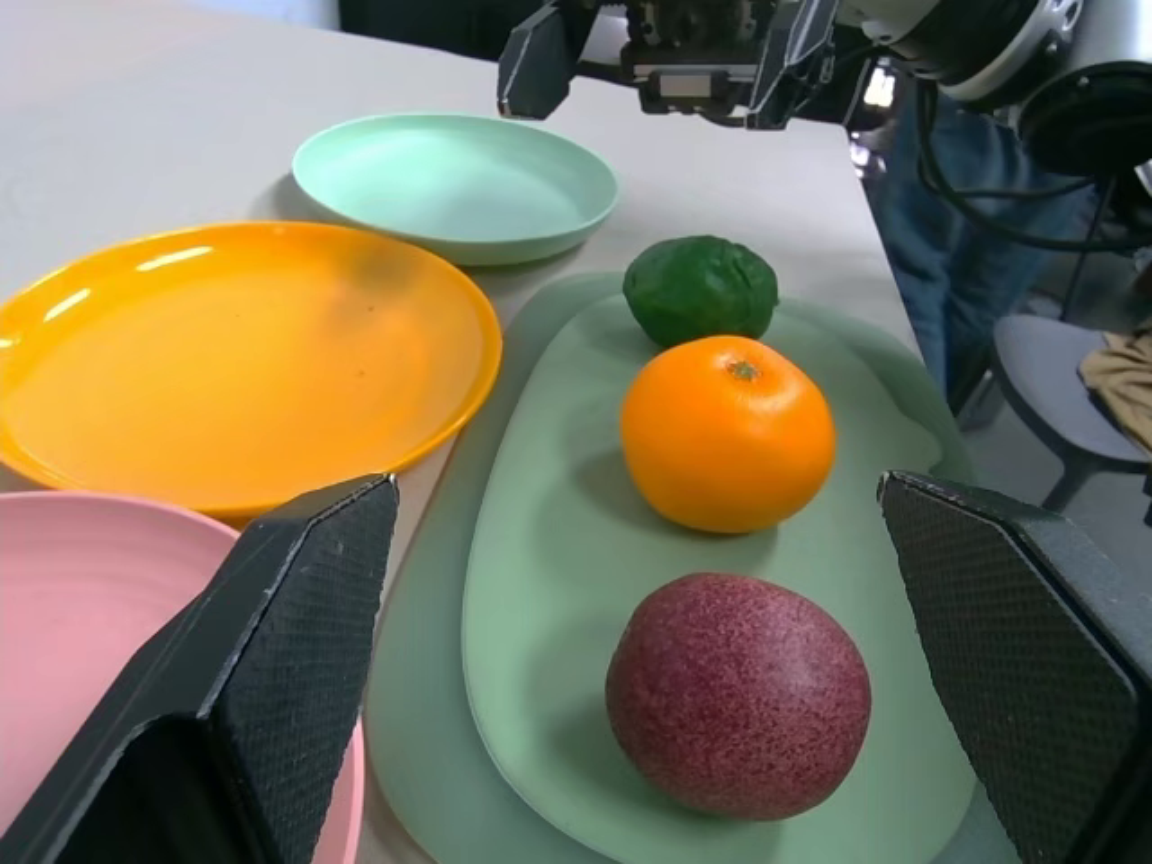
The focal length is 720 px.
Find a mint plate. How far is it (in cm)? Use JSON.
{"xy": [452, 179], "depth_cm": 47.6}
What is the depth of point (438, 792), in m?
0.182
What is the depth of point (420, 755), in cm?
18.9
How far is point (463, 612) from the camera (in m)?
0.222
